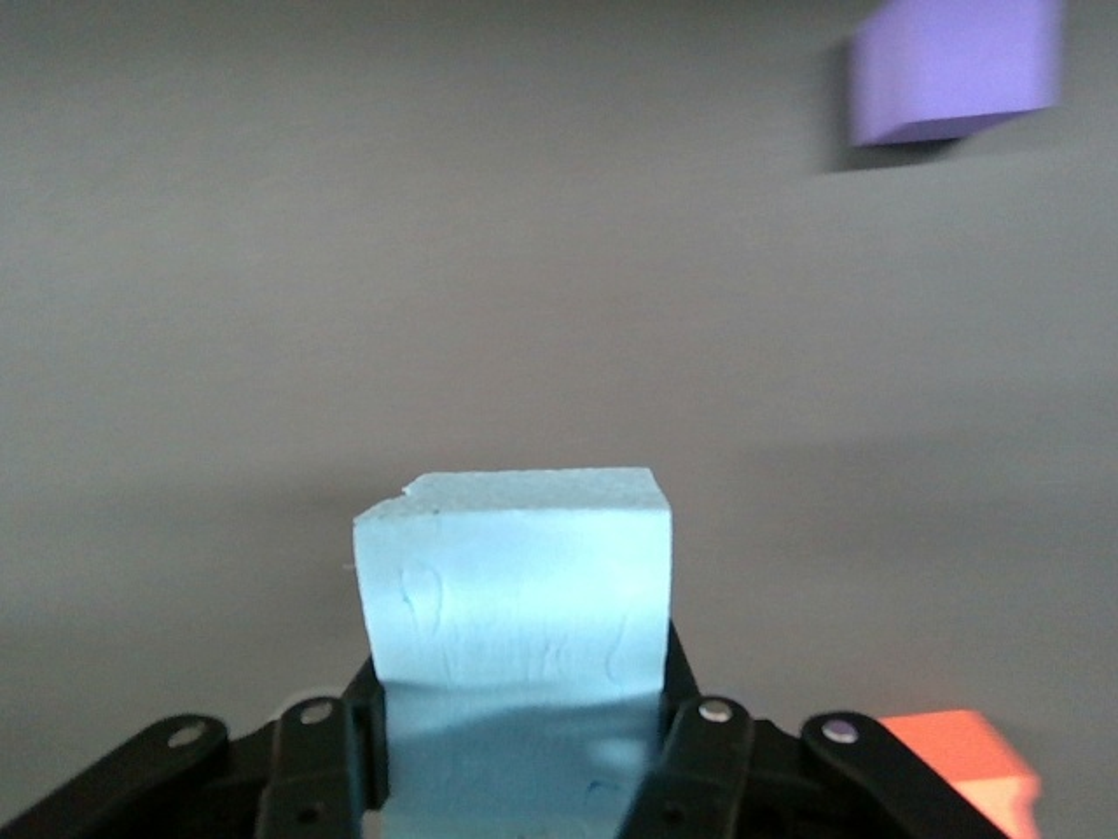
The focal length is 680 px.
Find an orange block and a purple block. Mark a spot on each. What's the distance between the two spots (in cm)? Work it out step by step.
Orange block: at (956, 743), depth ≈ 40.4 cm
Purple block: at (940, 69), depth ≈ 31.3 cm
Offset in the image plane ≈ 36.4 cm
Depth offset = 40.4 − 31.3 = 9.1 cm
Total distance = √(offset in the image plane² + depth offset²) = √(36.4² + 9.1²) = 37.5 cm
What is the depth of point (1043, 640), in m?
0.420
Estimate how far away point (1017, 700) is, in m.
0.428
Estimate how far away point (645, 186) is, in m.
0.374
